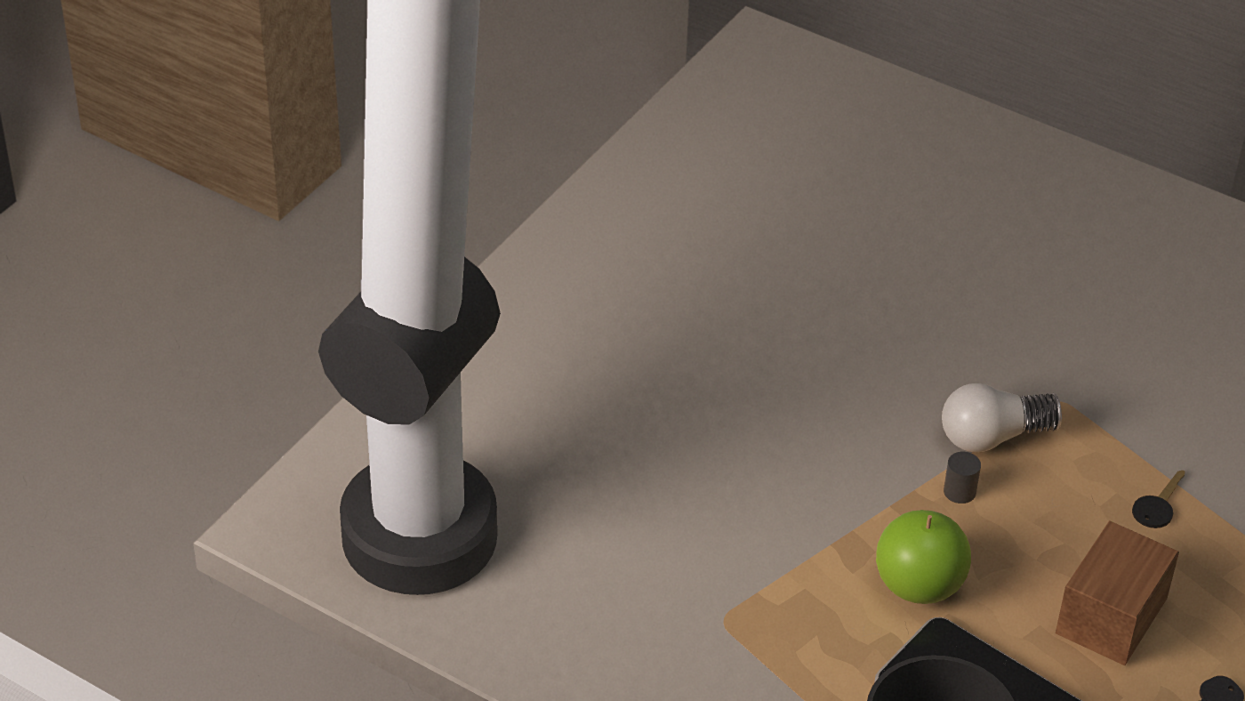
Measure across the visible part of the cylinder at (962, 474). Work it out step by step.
Physical size: about 3.4 cm
Edge pixels: (958, 503), (966, 452)
Apparent size = sqrt((966 - 958)^2 + (503 - 452)^2) = 52 px
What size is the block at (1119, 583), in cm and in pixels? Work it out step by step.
Physical size: about 7.8 cm
Edge pixels: (1090, 648), (1142, 535)
Apparent size = sqrt((1142 - 1090)^2 + (648 - 535)^2) = 124 px
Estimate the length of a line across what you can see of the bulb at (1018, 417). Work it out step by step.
Physical size: about 8.1 cm
Edge pixels: (942, 417), (1061, 417)
Apparent size = 1061 - 942 = 119 px
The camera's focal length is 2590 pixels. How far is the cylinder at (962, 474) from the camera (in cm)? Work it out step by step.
Depth = focal length * physical size / apparent size = 2590 * 3.4 / 52 = 169.3 cm
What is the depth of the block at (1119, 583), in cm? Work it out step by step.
Depth = focal length * physical size / apparent size = 2590 * 7.8 / 124 = 162.9 cm
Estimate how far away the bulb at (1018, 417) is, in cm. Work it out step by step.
Depth = focal length * physical size / apparent size = 2590 * 8.1 / 119 = 176.3 cm
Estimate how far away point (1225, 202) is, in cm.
193.4
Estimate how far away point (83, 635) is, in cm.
261.8
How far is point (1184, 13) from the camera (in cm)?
269.7
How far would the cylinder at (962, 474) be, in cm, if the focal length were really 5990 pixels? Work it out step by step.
Depth = focal length * physical size / apparent size = 5990 * 3.4 / 52 = 391.7 cm
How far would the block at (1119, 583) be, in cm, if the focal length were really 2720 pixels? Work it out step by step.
Depth = focal length * physical size / apparent size = 2720 * 7.8 / 124 = 171.1 cm
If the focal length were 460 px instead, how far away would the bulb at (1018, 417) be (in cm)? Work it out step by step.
Depth = focal length * physical size / apparent size = 460 * 8.1 / 119 = 31.3 cm
